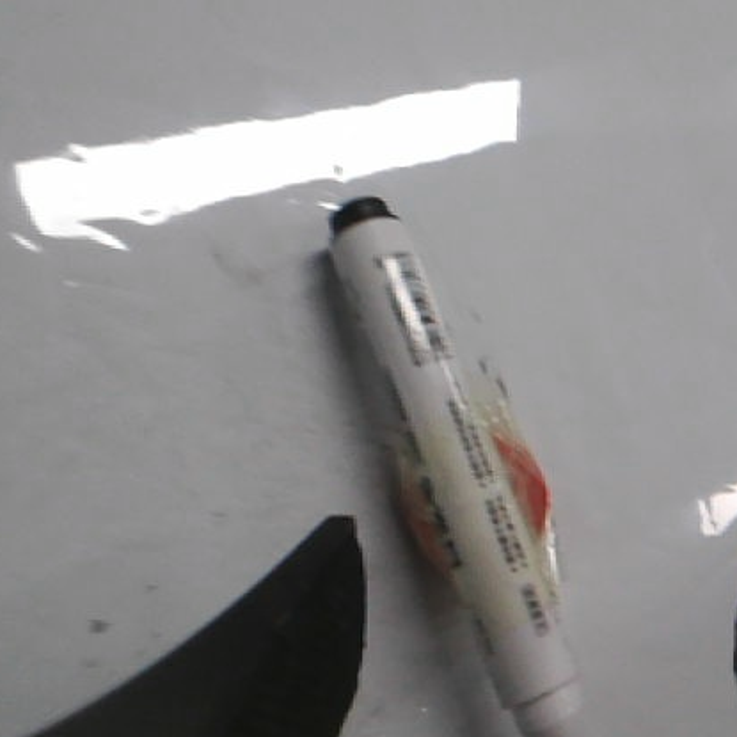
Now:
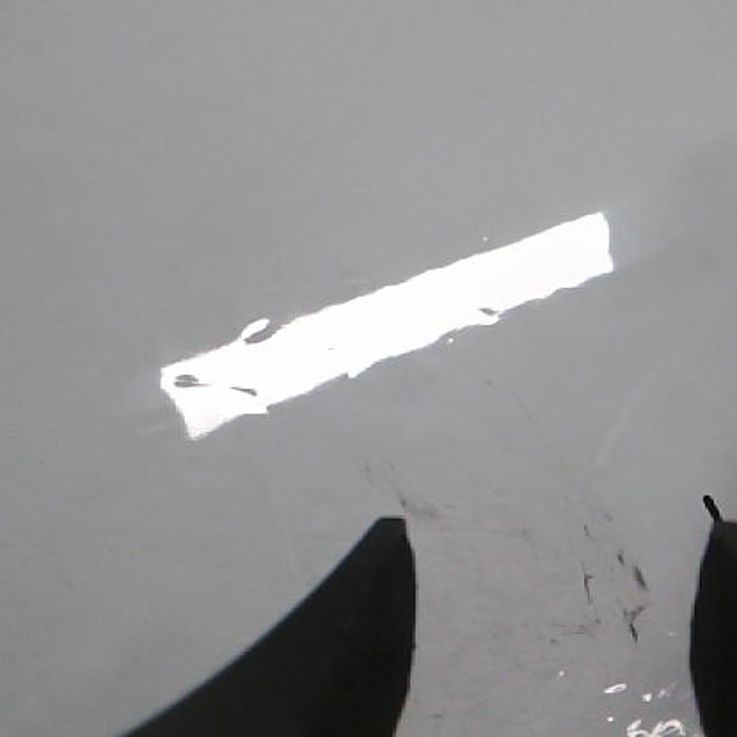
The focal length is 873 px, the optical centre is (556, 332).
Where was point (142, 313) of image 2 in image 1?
out of view
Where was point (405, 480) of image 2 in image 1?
[224, 229]
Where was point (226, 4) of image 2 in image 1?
out of view
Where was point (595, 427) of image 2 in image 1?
[476, 211]
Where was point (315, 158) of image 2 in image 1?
out of view
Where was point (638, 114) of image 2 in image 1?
out of view
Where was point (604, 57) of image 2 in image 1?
out of view
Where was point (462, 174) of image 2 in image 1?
out of view
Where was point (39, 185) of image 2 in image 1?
out of view
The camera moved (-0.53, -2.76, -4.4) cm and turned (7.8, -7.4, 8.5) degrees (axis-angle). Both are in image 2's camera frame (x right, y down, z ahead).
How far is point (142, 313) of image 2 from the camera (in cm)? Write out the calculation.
Match in image 1: out of view, so can't triangulate
Depth ≈ 24.3 cm
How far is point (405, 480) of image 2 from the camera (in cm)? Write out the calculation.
Match in image 1: (224, 229)
Lens distortion: small
Corrected for the turn = (224, 229) rotated by (-7.8, 7.4, -8.5) degrees = (346, 390)
Disparity in y = 390 - 480 = -90 px
Pixels from centre = 390 - 332 = 58 px
Depth = (focal length · move down - pixels from centre · move ahead) / disparity = (873 · (-2.76) - 58 · (-4.4)) / (-90) = (-2409.48 - (-255.2)) / (-90) = -2154.28 / (-90) = 23.9 cm
